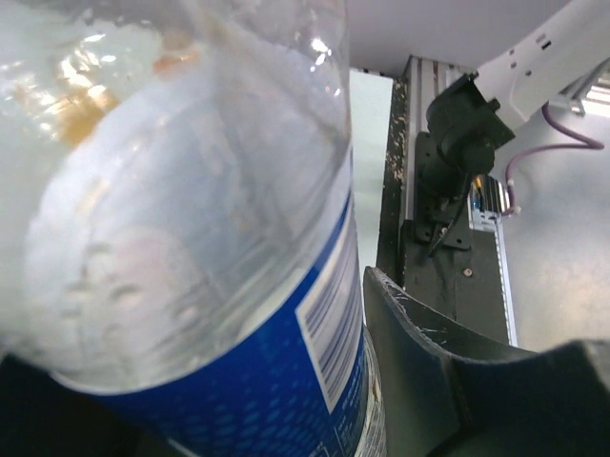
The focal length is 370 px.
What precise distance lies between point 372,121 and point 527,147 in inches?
9.80

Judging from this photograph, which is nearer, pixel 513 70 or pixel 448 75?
pixel 513 70

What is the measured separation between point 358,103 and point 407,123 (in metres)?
0.084

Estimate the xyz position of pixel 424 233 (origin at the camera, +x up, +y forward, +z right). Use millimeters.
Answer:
(-3, 460, 144)

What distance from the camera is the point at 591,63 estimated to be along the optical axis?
1.119 feet

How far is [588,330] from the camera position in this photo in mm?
417

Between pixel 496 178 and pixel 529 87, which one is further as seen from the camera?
pixel 496 178

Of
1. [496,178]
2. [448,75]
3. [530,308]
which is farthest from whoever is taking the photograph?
[448,75]

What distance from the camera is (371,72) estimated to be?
719 millimetres

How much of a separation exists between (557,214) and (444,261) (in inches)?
7.89

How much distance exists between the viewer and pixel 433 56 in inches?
26.97

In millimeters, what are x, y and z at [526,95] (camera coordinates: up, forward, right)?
(134, 364, 216)

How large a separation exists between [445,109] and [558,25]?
0.119 m

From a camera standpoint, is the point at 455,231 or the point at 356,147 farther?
the point at 356,147

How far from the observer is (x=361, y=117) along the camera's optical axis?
58.0 cm

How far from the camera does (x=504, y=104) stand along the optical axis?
1.217 feet

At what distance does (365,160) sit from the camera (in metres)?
0.530

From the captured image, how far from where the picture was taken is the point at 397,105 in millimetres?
630

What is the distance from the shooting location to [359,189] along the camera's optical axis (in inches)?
19.68

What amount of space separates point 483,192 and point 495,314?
0.600 feet

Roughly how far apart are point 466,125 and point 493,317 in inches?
8.36

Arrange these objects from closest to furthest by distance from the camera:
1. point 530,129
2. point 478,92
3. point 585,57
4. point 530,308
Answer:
point 585,57
point 478,92
point 530,308
point 530,129

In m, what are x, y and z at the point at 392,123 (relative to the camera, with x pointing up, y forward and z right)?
(0.175, 0.602, 0.136)
